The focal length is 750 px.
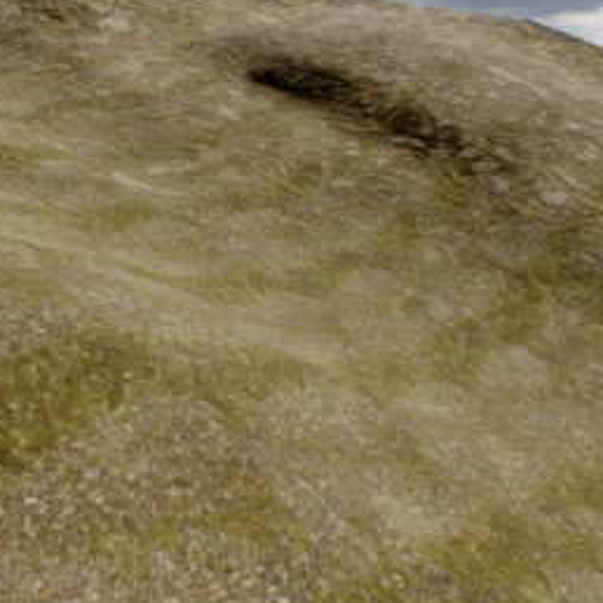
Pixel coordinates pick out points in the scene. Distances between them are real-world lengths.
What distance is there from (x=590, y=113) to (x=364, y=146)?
31.0 ft

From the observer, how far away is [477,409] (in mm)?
12707

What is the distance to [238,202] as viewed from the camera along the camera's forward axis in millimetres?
17981

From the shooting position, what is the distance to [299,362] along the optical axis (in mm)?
10532

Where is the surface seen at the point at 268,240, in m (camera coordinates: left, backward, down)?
(0.77, -16.47, -1.40)

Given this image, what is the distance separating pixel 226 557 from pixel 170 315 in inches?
149

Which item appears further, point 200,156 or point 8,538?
point 200,156

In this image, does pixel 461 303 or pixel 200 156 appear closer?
pixel 461 303

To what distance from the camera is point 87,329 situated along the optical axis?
300 inches

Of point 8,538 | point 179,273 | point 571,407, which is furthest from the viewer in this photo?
point 571,407

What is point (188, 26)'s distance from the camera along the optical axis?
29624 millimetres

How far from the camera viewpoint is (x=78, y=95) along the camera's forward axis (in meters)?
21.1

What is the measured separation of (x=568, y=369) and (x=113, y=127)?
12.5 m

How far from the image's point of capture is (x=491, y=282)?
17.5m

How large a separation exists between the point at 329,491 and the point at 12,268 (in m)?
3.97

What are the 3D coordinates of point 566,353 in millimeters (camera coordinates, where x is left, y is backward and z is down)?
(-4965, -15832, 811)

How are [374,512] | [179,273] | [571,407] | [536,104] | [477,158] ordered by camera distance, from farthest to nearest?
[536,104] > [477,158] > [571,407] > [179,273] > [374,512]

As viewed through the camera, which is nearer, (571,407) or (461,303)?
(571,407)

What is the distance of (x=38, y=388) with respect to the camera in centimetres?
668

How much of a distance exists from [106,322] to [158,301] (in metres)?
1.85

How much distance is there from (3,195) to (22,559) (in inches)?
374

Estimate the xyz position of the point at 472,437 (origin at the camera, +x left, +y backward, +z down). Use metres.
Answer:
(-2.25, -11.31, 1.73)

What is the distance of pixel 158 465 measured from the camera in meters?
6.68
